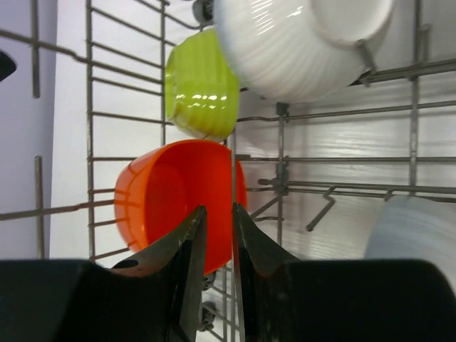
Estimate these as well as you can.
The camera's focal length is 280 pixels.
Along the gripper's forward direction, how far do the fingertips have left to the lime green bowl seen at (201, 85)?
The lime green bowl seen at (201, 85) lies ahead of the gripper tips, along the gripper axis, by 119 millimeters.
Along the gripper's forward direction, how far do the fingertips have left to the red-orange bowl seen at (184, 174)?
The red-orange bowl seen at (184, 174) lies ahead of the gripper tips, along the gripper axis, by 99 millimeters.
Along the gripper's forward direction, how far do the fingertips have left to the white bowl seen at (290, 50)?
The white bowl seen at (290, 50) lies ahead of the gripper tips, along the gripper axis, by 71 millimeters.
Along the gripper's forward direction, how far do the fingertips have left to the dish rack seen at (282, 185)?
The dish rack seen at (282, 185) lies ahead of the gripper tips, along the gripper axis, by 79 millimeters.
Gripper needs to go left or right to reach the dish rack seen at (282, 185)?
To grasp the dish rack seen at (282, 185), the jaws have to slide right.
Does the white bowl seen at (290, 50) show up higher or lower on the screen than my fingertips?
The white bowl seen at (290, 50) is higher in the camera image.
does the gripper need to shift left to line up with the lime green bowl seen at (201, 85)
yes
